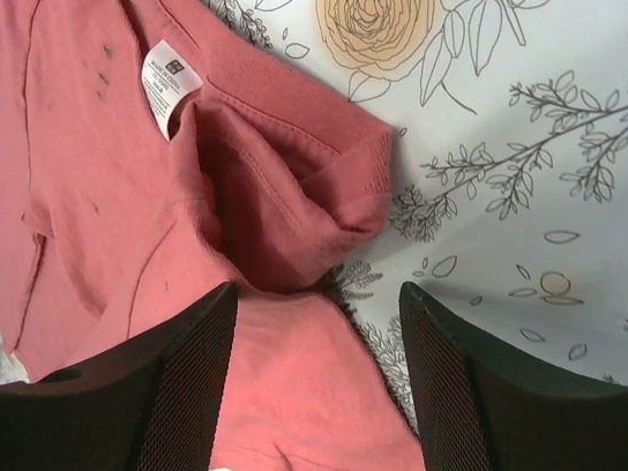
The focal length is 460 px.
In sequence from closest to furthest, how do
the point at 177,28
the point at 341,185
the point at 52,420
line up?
the point at 52,420
the point at 341,185
the point at 177,28

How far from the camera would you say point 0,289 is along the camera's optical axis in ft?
1.720

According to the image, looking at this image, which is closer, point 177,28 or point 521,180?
point 521,180

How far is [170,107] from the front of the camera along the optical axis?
174mm

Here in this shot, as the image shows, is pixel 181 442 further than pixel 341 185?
No

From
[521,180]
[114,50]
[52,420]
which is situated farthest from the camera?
[114,50]

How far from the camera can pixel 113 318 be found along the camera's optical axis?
29.4 centimetres

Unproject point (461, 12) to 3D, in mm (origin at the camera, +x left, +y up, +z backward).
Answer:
(-37, 55, -111)

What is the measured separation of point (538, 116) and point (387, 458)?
0.497 ft

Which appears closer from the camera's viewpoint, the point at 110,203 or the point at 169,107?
the point at 169,107

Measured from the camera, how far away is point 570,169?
0.109 meters

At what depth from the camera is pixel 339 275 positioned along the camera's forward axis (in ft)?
0.566

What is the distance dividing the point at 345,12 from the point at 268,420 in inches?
7.87

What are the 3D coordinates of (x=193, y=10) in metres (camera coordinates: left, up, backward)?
(0.043, 0.080, -0.160)

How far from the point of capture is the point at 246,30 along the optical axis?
156mm

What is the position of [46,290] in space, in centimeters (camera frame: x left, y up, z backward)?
(24.4, -5.0, -41.4)

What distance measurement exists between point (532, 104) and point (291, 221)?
7.5 centimetres

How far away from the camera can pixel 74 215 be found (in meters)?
0.295

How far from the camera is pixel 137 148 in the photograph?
8.34 inches

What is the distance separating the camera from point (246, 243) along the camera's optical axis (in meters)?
0.166

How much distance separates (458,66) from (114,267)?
0.245 meters

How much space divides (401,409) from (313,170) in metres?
0.100

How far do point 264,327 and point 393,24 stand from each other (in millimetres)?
133
